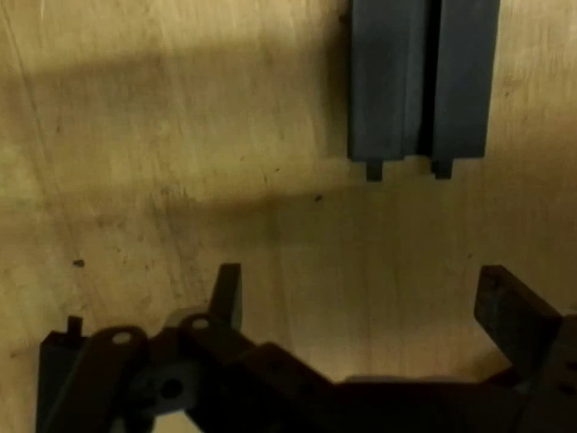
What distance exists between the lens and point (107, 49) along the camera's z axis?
221 millimetres

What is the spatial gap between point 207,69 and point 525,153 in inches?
6.91

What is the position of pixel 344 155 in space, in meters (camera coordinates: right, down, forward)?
(0.030, -0.033, 0.239)

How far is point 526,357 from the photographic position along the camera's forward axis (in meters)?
0.133

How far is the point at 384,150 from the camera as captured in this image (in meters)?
0.224

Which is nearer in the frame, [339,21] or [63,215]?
[339,21]

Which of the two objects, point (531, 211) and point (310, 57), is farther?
point (531, 211)

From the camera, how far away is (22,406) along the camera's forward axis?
0.280 m

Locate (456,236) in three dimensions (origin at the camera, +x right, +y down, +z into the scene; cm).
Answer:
(9.6, 1.1, 25.4)

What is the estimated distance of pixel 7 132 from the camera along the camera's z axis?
23.1cm

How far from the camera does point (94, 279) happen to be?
0.256 m

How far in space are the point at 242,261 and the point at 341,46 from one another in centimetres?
12.8

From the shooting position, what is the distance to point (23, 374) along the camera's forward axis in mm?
273

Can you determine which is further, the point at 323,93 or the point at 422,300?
the point at 422,300

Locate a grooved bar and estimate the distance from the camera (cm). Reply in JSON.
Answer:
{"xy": [380, 85], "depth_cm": 21.5}

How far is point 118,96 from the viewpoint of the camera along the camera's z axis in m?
0.228

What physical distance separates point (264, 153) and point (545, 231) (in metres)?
0.166

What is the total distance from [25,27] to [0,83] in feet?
0.103
